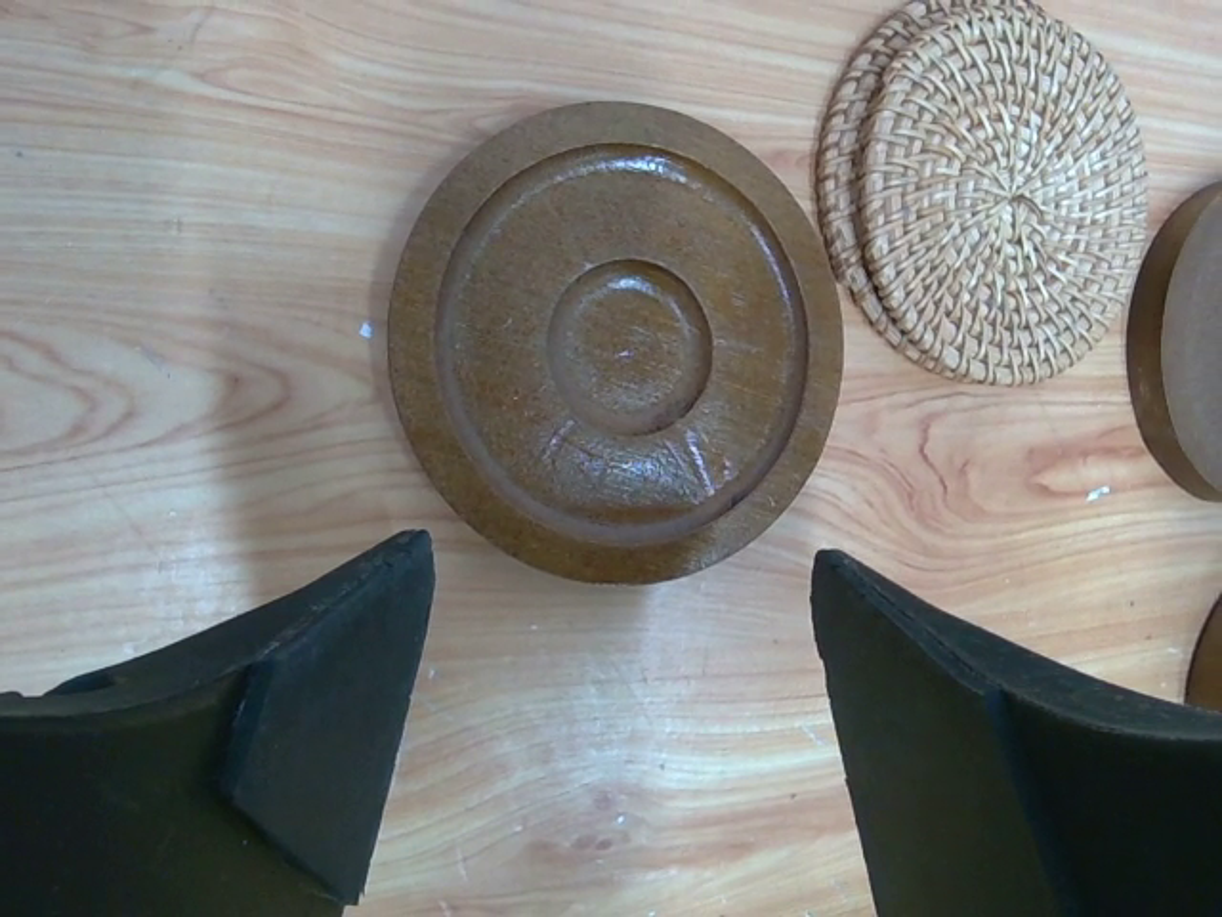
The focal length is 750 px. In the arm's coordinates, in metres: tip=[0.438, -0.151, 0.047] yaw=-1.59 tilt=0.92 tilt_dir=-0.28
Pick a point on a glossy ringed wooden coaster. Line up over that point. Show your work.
Glossy ringed wooden coaster: at (613, 333)
Going straight down, the gripper lands at: (588, 545)
Error right in the picture ≈ 0.005 m
Error up in the picture ≈ 0.049 m
Picture right, in the arm's axes = (cos(yaw), sin(yaw)) = (cos(-1.59), sin(-1.59)) = (-0.019, -1.000)
Picture up, in the arm's axes = (-sin(yaw), cos(yaw)) = (1.000, -0.019)
Move = error right × picture right + error up × picture up = 0.005 × (-0.019, -1.000) + 0.049 × (1.000, -0.019) = (0.049, -0.006) m
New position = tip + move = (0.438, -0.151) + (0.049, -0.006) = (0.487, -0.157) m
Distance to move = √(0.049² + (-0.006)²) = 0.049 m
Lined up already (within 0.02 m)? 0.049 ≥ 0.02, so no
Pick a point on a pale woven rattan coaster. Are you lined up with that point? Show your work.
Pale woven rattan coaster: at (984, 180)
Going straight down, the gripper lands at: (588, 545)
Error right in the picture ≈ 0.105 m
Error up in the picture ≈ 0.096 m
Picture right, in the arm's axes = (cos(yaw), sin(yaw)) = (cos(-1.59), sin(-1.59)) = (-0.019, -1.000)
Picture up, in the arm's axes = (-sin(yaw), cos(yaw)) = (1.000, -0.019)
Move = error right × picture right + error up × picture up = 0.105 × (-0.019, -1.000) + 0.096 × (1.000, -0.019) = (0.094, -0.107) m
New position = tip + move = (0.438, -0.151) + (0.094, -0.107) = (0.532, -0.258) m
Distance to move = √(0.094² + (-0.107)²) = 0.142 m
Lined up (within 0.02 m)? 0.142 ≥ 0.02, so no
